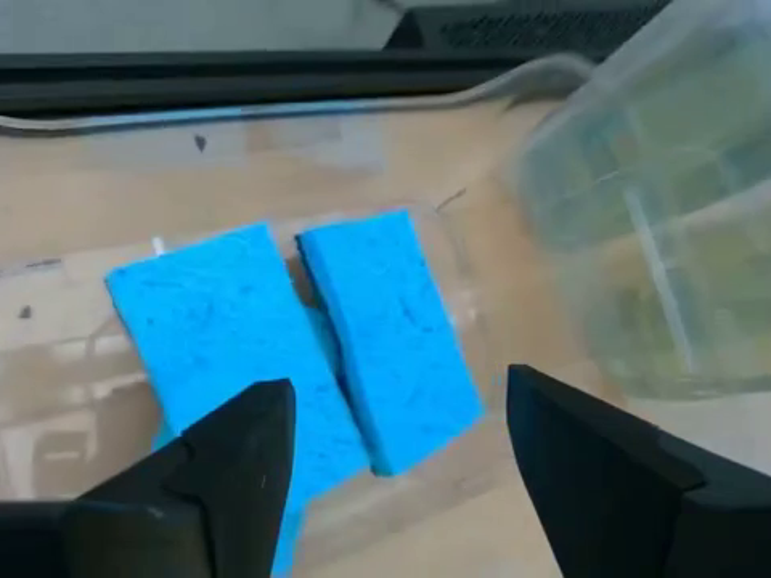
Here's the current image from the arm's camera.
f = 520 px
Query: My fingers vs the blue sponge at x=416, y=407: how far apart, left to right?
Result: Right: 1.8cm
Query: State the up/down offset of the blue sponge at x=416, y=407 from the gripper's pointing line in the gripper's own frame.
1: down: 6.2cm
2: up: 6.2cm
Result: 1: down: 6.2cm
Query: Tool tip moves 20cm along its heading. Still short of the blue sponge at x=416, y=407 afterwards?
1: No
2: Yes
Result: 1: No
